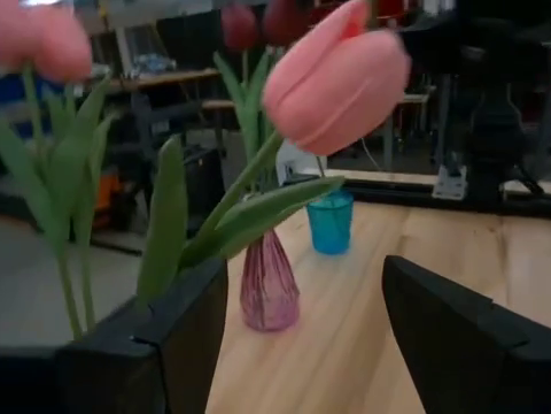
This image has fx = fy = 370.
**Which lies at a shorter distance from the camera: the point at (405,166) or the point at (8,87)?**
point at (405,166)

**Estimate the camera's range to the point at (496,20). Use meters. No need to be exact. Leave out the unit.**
0.4

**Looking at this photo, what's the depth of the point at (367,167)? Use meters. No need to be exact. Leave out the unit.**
3.3

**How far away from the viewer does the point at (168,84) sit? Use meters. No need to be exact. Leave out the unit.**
3.6

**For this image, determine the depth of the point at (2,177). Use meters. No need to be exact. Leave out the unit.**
4.3

